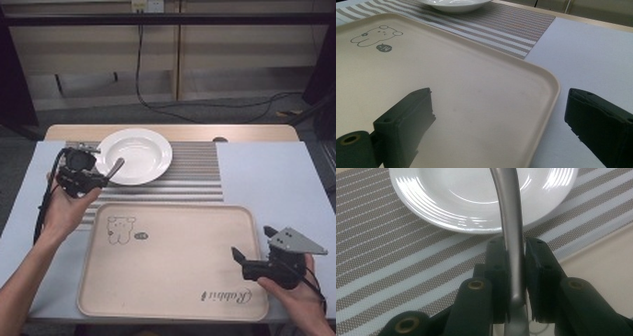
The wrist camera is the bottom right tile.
Prompt: Which of these two is further from the camera: the metal utensil at (508,218), the plate at (440,186)?
Response: the plate

Prompt: Which of these two is further from the camera: pixel (405,279), pixel (475,310)?
Response: pixel (405,279)

Prompt: Which of these two is further from the camera: pixel (610,170), pixel (376,316)?
Response: pixel (610,170)

Prompt: Which of these two is further from the camera: pixel (549,291), pixel (345,297)?
Response: pixel (345,297)

Prompt: distance camera pixel (546,303)
Response: about 7.8 cm

Prompt: Checking: how far is the plate at (440,186) from the metal utensil at (508,218)?
Response: about 15.5 cm

